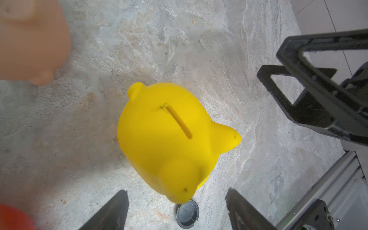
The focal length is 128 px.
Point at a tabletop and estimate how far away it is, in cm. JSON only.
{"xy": [79, 139], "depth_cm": 16.2}
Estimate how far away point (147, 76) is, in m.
0.20
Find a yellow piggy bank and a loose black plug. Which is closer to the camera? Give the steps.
Yellow piggy bank: at (165, 135), depth: about 10.9 cm
Loose black plug: at (187, 214), depth: about 19.3 cm
Comparison: 10.9 < 19.3
Closer: yellow piggy bank
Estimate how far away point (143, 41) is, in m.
0.20
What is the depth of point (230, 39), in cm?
26.5
